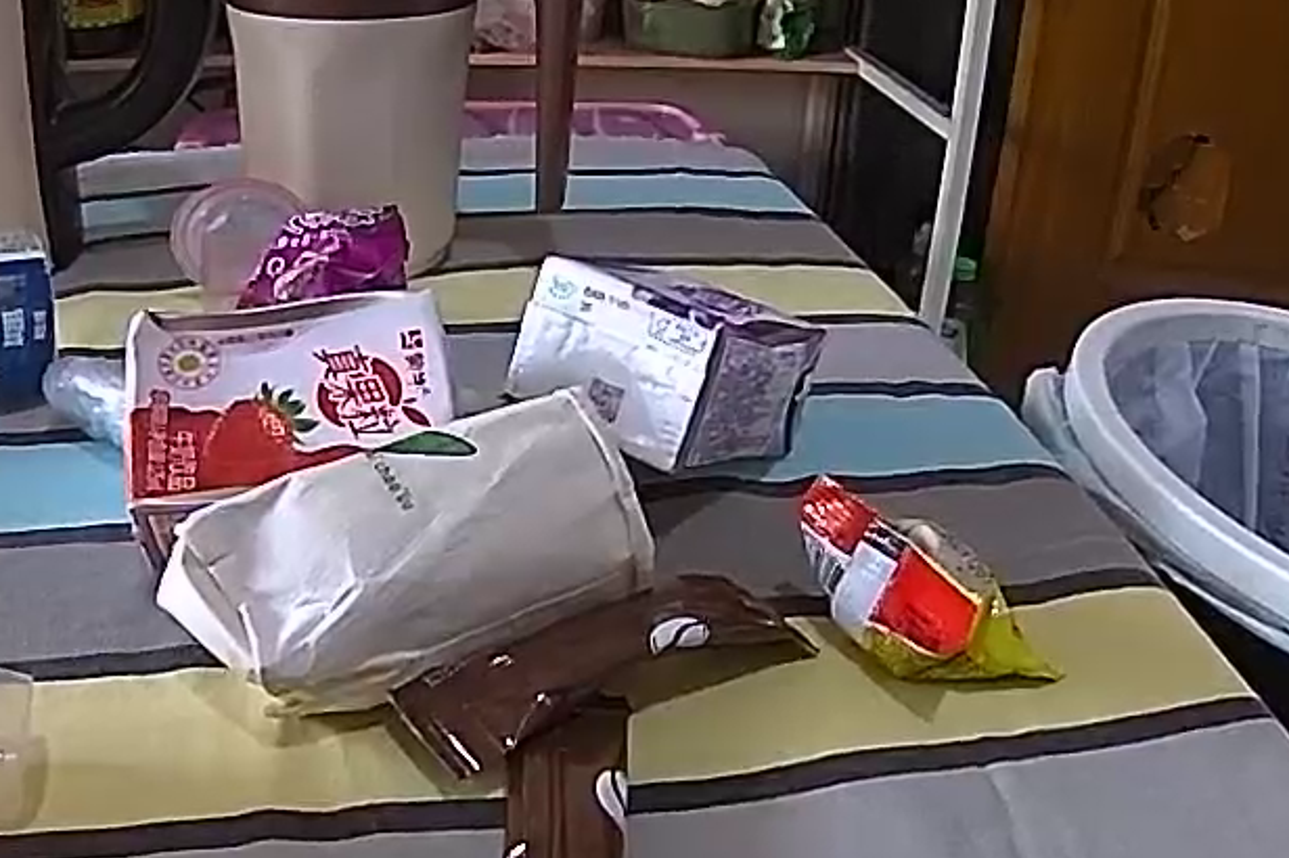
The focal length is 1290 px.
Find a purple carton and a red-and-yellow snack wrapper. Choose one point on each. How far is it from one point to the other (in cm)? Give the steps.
Purple carton: at (679, 375), depth ≈ 28.9 cm
Red-and-yellow snack wrapper: at (915, 584), depth ≈ 25.5 cm
Difference in the image plane ≈ 6.5 cm
Depth difference = 28.9 - 25.5 = 3.4 cm
Straight-line distance = sqrt(difference in the image plane^2 + depth difference^2) = sqrt(6.5^2 + 3.4^2) = 7.3 cm
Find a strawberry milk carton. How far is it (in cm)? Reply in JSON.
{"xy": [281, 409], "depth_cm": 27.8}
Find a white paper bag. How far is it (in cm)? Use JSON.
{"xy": [417, 551], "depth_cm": 24.0}
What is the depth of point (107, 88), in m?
0.419
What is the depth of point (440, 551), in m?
0.240
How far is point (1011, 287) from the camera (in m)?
1.301
